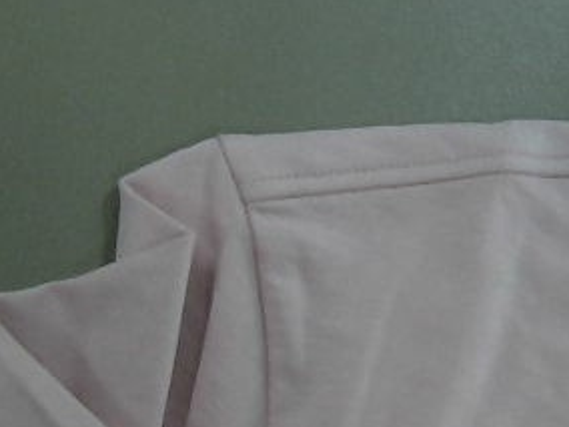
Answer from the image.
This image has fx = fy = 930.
Determine whether the point at x=501, y=357 is positioned at a distance of less than 9cm from the camera. True or false?
Answer:
False.
In this picture, how far from the camera is the point at x=81, y=35?
Answer:
Estimated at 21.3cm.
Distance of the point at x=265, y=347 from the lens?
Answer:
Maybe 19.9cm.
What's the camera's distance to the point at x=33, y=89?
Answer:
It's about 20.7cm away.
